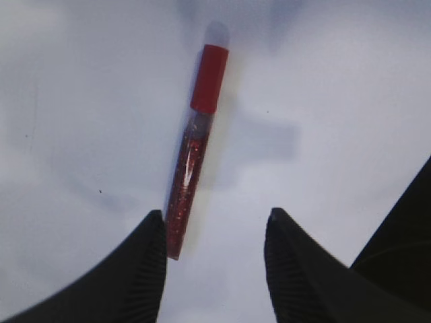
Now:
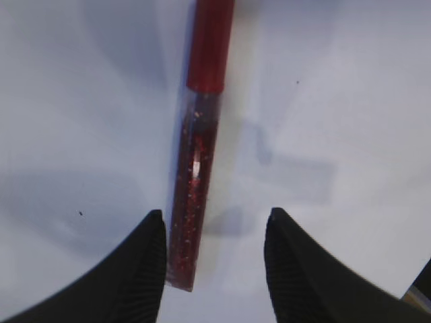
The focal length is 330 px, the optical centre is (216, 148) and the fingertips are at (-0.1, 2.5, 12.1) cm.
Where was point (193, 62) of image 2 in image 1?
[196, 90]
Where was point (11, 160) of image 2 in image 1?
[47, 138]
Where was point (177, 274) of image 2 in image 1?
[168, 244]
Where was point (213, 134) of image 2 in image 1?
[205, 141]
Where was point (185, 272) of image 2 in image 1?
[174, 243]
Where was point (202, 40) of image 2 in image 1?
[203, 75]
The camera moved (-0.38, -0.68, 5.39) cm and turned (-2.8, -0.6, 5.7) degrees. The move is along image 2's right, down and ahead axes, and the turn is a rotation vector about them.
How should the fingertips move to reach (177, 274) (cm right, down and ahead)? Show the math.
In image 1: (168, 244)
Lens distortion: small
With the camera's turn undone = (168, 244) rotated by (2.8, 0.6, -5.7) degrees = (181, 231)
Parallax in y = 231 − 274 = -43 px
Pixels from centre = 231 − 148 = 83 px
Depth = (focal length × move down − pixels from centre × move ahead) / parallax = (330 × (-0.68) − 83 × 5.39) / (-43) = (-224.4 − 447.37) / (-43) = -671.77 / (-43) = 15.6 cm
Right of the camera = (x − centre x) × depth / focal length = (177 − 216) × 15.6 / 330 = -1.8 cm
Down from the camera = (y − centre y) × depth / focal length = (274 − 148) × 15.6 / 330 = 6.0 cm
From the fingertips = (right, down, depth) − fingertips = (-1.8, 6.0, 15.6) − (-0.1, 2.5, 12.1) = (-1.7, 3.5, 3.5) cm
Would closing now pinch that exact spot? no
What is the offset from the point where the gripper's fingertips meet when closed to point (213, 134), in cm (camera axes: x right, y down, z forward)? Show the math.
In image 1: (205, 141)
Lens distortion: small
With the camera's turn undone = (205, 141) rotated by (2.8, 0.6, -5.7) degrees = (207, 126)
Parallax in y = 126 − 134 = -8 px, too small to triangulate
Depth ≈ 12.8 cm
Right of the camera = (x − centre x) × depth / focal length = (213 − 216) × 12.8 / 330 = -0.1 cm
Down from the camera = (y − centre y) × depth / focal length = (134 − 148) × 12.8 / 330 = -0.5 cm
From the fingertips = (right, down, depth) − fingertips = (-0.1, -0.5, 12.8) − (-0.1, 2.5, 12.1) = (0.0, -3.0, 0.7) cm
Would closing now pinch that exact spot? no
